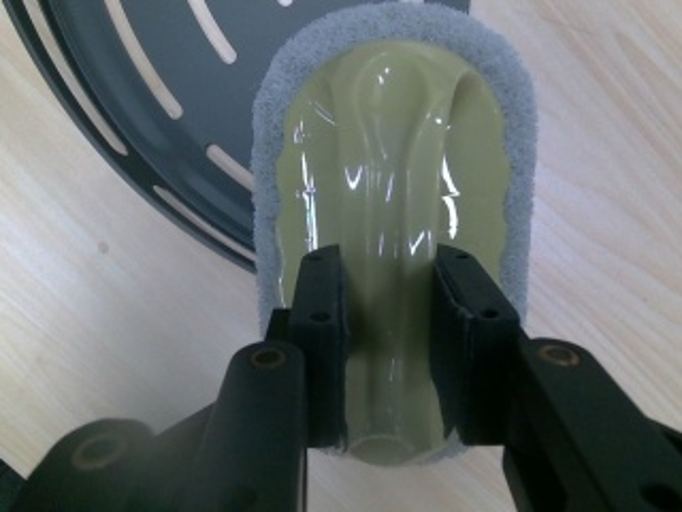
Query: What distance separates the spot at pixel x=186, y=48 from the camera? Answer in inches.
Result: About 9.4 inches
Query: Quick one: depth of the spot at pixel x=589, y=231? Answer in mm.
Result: About 252 millimeters
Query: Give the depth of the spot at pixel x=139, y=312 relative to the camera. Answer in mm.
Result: About 267 millimeters
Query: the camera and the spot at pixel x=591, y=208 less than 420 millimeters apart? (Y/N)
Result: Y
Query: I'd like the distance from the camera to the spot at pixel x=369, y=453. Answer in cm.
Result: About 10.6 centimeters
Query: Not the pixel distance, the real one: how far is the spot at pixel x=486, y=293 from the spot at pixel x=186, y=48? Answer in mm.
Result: About 220 millimeters
